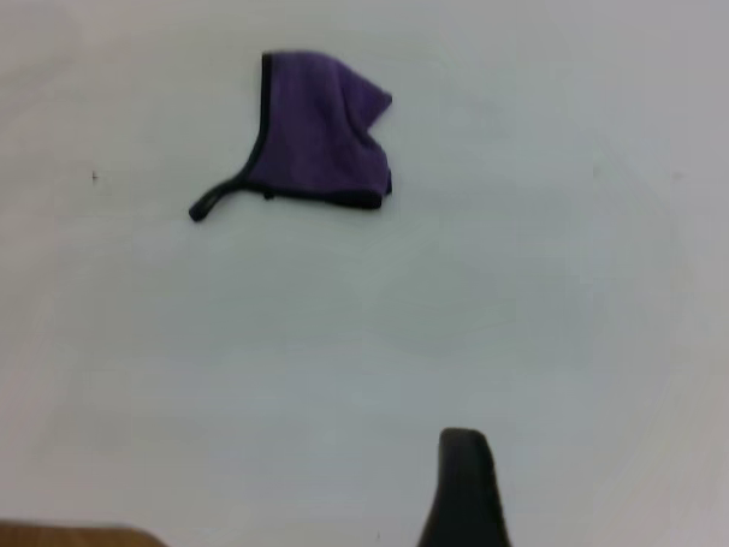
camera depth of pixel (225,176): 544 millimeters
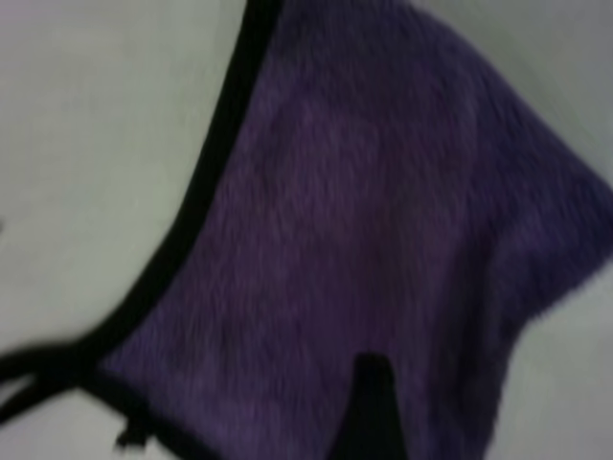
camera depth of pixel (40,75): 158 millimeters
